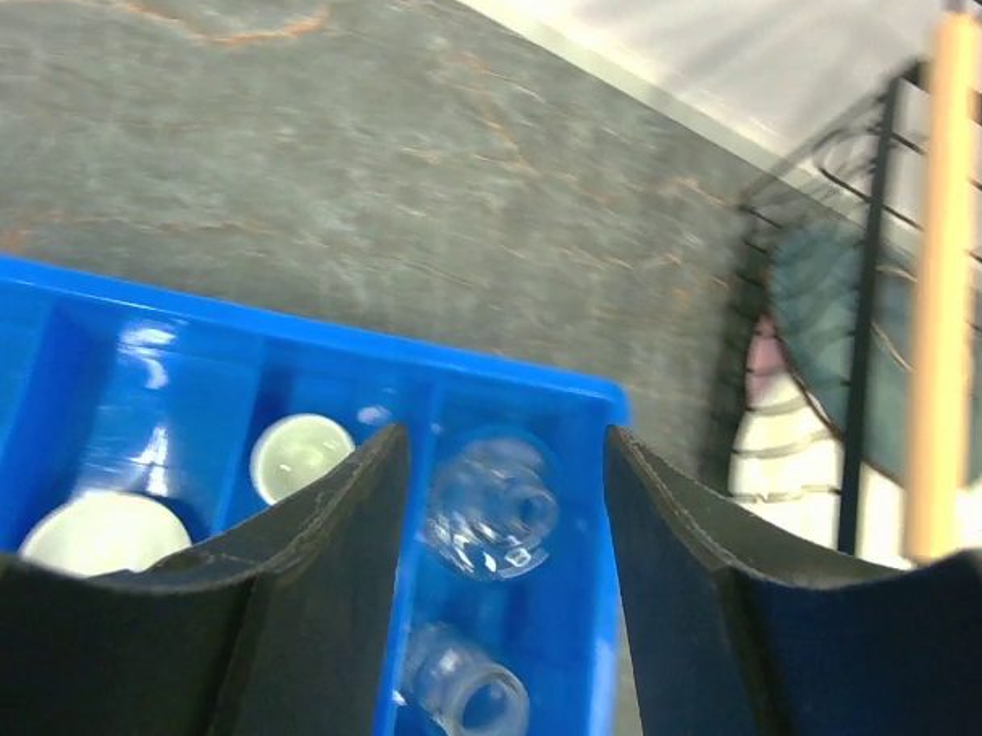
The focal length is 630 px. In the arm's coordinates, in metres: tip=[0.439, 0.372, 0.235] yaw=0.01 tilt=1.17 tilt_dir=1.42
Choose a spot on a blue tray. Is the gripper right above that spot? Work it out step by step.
Blue tray: pixel (141, 389)
Spot straight below the gripper: (374, 491)
Gap right in the image ~ -0.116 m
Gap up in the image ~ 0.046 m
Image right, in the arm's axes = (cos(yaw), sin(yaw)) = (cos(0.01), sin(0.01)) = (1.000, 0.010)
Image up, in the arm's axes = (-sin(yaw), cos(yaw)) = (-0.010, 1.000)
Move = gap right * image right + gap up * image up = -0.116 * (1.000, 0.010) + 0.046 * (-0.010, 1.000) = (-0.116, 0.045) m
Goal = tip + move = (0.439, 0.372) + (-0.116, 0.045) = (0.323, 0.417) m
Distance to move = sqrt((-0.116)**2 + 0.045**2) = 0.124 m
Lined up (within 0.02 m)? 0.124 >= 0.02, so no
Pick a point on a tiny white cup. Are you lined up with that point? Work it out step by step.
Tiny white cup: pixel (302, 446)
Spot straight below the gripper: (374, 491)
Gap right in the image ~ -0.040 m
Gap up in the image ~ 0.018 m
Image right, in the arm's axes = (cos(yaw), sin(yaw)) = (cos(0.01), sin(0.01)) = (1.000, 0.010)
Image up, in the arm's axes = (-sin(yaw), cos(yaw)) = (-0.010, 1.000)
Move = gap right * image right + gap up * image up = -0.040 * (1.000, 0.010) + 0.018 * (-0.010, 1.000) = (-0.040, 0.018) m
Goal = tip + move = (0.439, 0.372) + (-0.040, 0.018) = (0.399, 0.390) m
Distance to move = sqrt((-0.040)**2 + 0.018**2) = 0.044 m
Lined up (within 0.02 m)? 0.044 >= 0.02, so no
